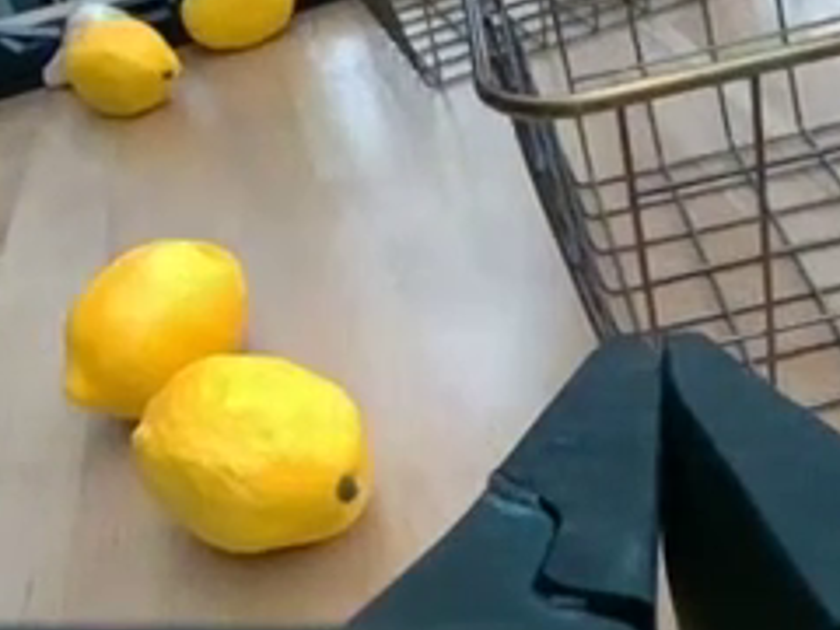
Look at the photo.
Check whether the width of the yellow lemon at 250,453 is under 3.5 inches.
Yep
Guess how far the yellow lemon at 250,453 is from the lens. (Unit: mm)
285
